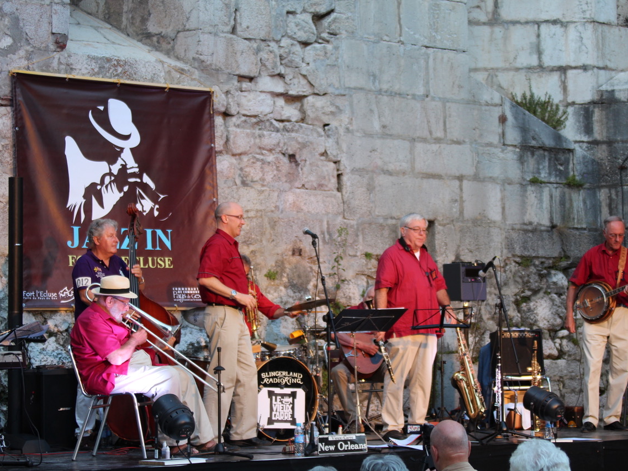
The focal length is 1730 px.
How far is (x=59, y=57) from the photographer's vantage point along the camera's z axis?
1589 centimetres

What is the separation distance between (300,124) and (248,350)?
15.1 ft

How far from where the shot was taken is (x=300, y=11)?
1789cm

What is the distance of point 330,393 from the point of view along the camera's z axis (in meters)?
13.6

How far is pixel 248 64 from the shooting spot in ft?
57.0

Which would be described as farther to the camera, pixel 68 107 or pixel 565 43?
pixel 565 43

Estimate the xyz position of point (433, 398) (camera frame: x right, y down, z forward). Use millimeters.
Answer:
(1229, 1679, 17827)

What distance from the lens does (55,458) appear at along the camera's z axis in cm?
1234

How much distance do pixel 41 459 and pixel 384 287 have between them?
3912 mm

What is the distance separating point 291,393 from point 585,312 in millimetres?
3347

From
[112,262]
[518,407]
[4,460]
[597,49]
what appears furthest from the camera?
[597,49]

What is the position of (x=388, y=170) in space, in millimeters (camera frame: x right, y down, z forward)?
(791, -686, 18359)

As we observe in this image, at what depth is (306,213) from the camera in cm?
1750

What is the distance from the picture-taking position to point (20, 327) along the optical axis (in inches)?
506

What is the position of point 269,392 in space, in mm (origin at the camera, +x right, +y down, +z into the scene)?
(-378, 1324, 14610)

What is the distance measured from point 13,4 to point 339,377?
15.0 ft

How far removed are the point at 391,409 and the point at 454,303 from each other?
14.4 feet

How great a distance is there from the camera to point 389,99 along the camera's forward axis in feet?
60.8

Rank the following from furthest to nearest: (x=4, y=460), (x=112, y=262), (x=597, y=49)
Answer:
(x=597, y=49), (x=112, y=262), (x=4, y=460)

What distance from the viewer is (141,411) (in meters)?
13.4

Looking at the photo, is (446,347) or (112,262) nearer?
(112,262)

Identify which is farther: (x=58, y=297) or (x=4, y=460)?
(x=58, y=297)

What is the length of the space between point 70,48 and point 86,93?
479 mm
